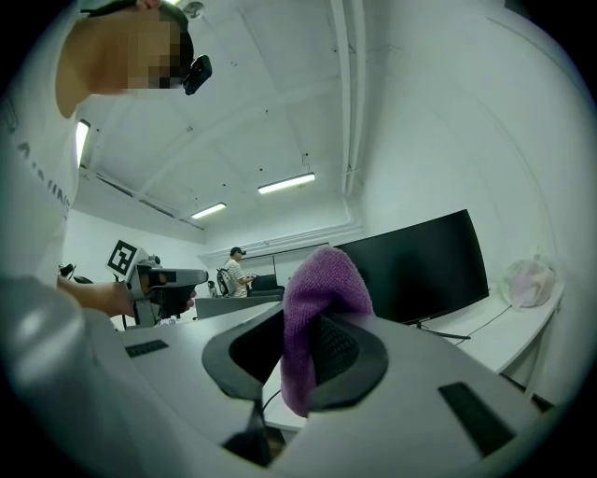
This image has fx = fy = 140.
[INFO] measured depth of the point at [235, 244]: 15.1ft
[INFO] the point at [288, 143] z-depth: 8.2ft
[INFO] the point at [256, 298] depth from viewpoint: 3.0ft
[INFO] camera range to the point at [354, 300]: 0.3ft
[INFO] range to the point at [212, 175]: 9.6ft
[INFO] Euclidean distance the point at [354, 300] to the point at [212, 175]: 12.6ft
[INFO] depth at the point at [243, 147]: 7.9ft
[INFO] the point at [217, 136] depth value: 6.7ft
